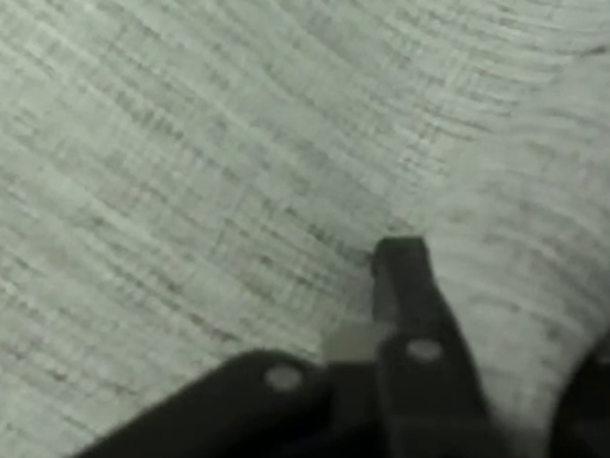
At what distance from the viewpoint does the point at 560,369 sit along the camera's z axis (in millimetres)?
127

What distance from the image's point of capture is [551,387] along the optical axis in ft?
0.404

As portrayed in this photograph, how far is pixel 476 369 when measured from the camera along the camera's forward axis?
12.5 centimetres

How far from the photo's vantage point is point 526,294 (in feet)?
0.450

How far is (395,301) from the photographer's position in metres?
0.145

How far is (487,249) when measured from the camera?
143mm

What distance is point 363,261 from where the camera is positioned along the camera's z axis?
177mm

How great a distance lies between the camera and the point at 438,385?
12.0cm

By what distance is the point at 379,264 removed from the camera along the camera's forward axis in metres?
0.163
